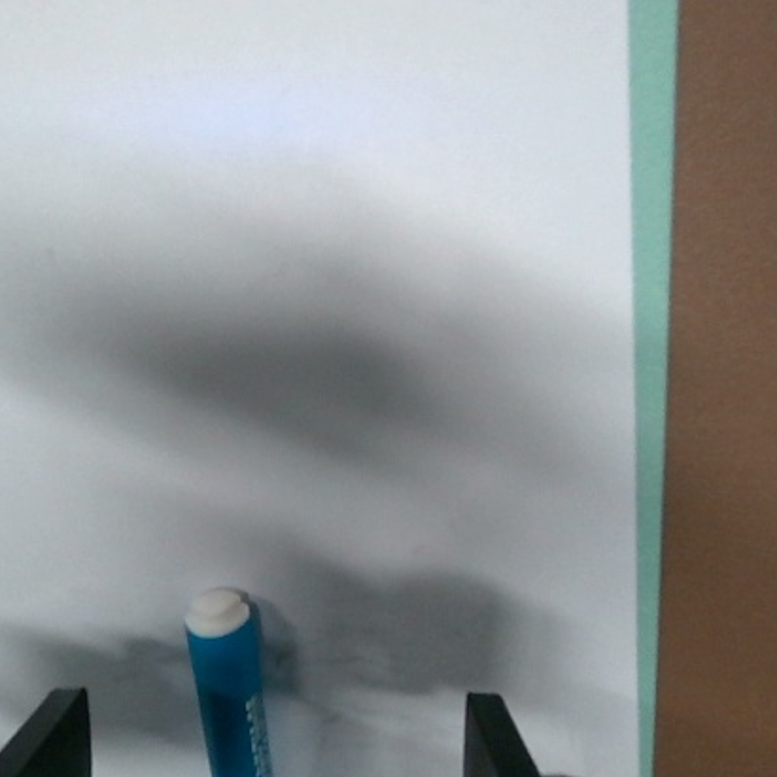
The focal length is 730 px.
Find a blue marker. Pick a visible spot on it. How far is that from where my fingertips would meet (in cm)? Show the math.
Where the fingertips would meet: at (283, 719), depth: about 16.4 cm
Blue marker: at (237, 743), depth: about 17.3 cm
Forward = object depth - fingertip depth = 17.3 - 16.4 = 0.9 cm
Right of the fingertips: about -1.2 cm
Down from the fingertips: about 0.9 cm
Total distance = sqrt(forward^2 + right^2 + down^2) = sqrt(0.9^2 + (-1.2)^2 + 0.9^2) = 1.7 cm
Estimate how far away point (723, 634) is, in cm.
18.3
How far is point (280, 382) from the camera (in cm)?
16.4
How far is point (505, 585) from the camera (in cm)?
17.7
